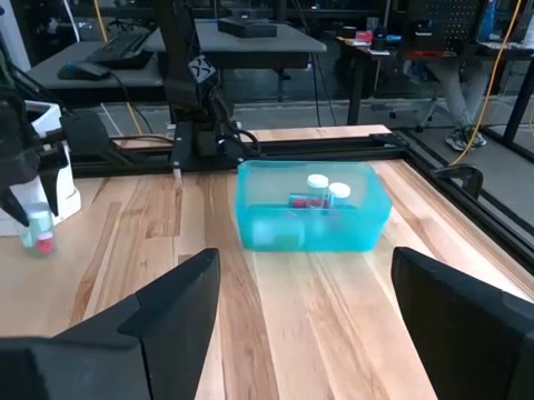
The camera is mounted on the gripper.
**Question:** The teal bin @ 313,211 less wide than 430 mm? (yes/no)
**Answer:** yes

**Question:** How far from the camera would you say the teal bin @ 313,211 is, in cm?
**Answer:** 40.4

